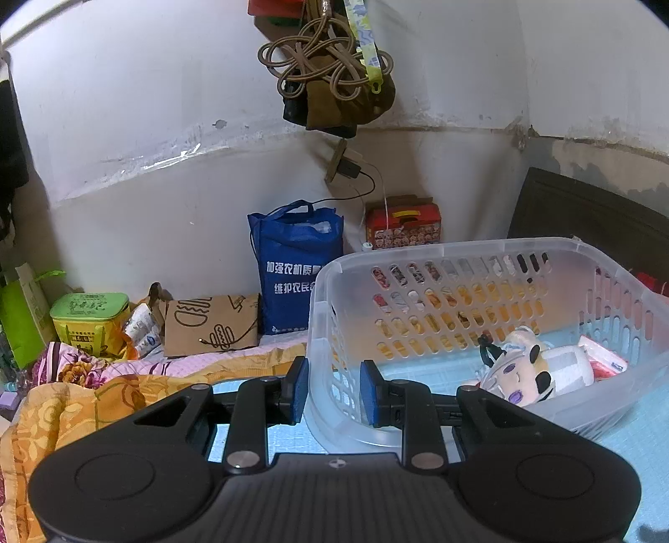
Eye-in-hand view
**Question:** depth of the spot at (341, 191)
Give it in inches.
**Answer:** Looks like 36.0 in.

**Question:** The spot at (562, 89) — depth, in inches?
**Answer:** 29.1 in or so.

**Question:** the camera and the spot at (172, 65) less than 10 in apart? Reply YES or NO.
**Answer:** NO.

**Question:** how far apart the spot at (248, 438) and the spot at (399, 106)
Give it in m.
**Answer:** About 1.028 m apart.

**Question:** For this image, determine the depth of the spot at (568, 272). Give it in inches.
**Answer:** Somewhere near 10.2 in.

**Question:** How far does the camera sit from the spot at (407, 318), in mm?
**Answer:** 290 mm.

